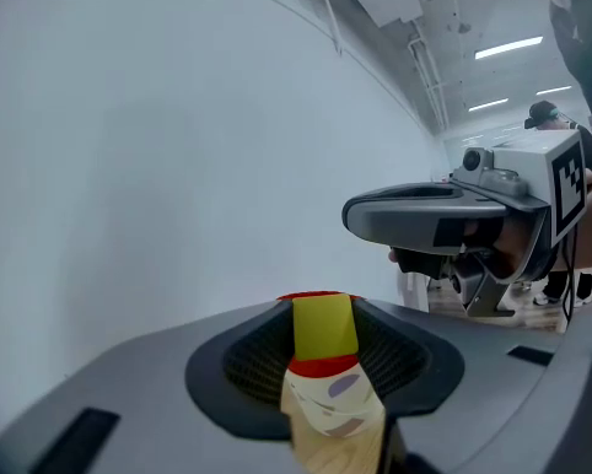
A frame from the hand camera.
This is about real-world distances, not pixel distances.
distance the spot at 403,97 to the spot at 265,242 = 292 centimeters
straight-line distance the spot at 216,118 to the spot at 474,118 = 711 centimeters
the spot at 324,322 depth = 11 centimeters
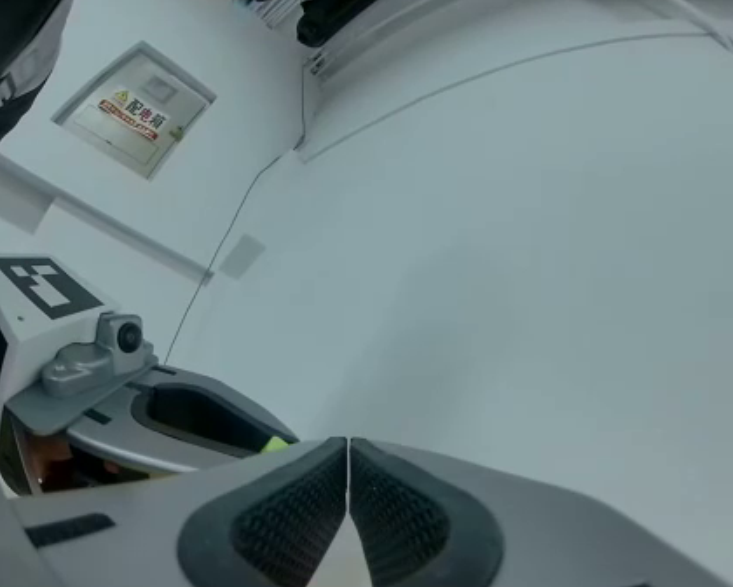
distance the spot at 328,345 to the spot at 245,317 = 44 centimeters
straight-line distance the spot at 573,406 to the spot at 154,114 = 149 centimeters
the spot at 189,135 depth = 86 centimeters
